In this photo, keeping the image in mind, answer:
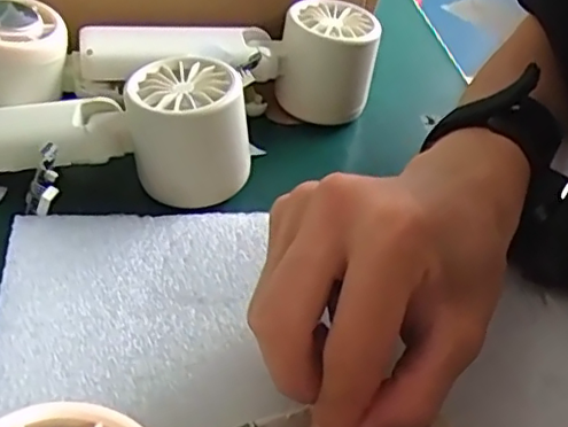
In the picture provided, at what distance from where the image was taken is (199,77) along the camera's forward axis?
32.1 cm

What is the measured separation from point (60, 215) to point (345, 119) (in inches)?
7.06

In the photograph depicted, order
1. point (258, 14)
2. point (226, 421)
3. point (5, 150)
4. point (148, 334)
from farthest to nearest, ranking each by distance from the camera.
point (258, 14)
point (5, 150)
point (148, 334)
point (226, 421)

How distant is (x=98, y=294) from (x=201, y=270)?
0.044m

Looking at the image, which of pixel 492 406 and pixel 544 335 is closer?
pixel 492 406

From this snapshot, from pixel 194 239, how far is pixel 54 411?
0.136 meters

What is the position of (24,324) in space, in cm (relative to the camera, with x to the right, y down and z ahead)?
(-9.9, 4.3, 25.9)

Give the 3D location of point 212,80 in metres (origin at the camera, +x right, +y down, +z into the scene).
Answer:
(-0.033, -0.062, 0.320)

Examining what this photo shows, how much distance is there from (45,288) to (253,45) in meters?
0.184

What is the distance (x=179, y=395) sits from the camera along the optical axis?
9.61 inches

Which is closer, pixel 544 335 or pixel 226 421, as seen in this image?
pixel 226 421

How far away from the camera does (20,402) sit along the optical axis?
234 mm

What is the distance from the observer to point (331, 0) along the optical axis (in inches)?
15.82

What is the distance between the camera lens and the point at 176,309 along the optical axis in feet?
0.904

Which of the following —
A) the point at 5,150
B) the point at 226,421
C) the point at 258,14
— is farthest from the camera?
the point at 258,14

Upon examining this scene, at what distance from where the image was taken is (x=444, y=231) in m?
0.206

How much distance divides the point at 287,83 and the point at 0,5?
156mm

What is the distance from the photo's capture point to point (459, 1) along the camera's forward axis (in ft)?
8.419

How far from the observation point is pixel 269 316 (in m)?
0.196

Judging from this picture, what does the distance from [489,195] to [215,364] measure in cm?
12.1

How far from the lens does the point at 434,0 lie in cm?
248.2

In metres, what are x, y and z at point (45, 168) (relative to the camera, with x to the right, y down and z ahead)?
(-0.105, -0.020, 0.300)
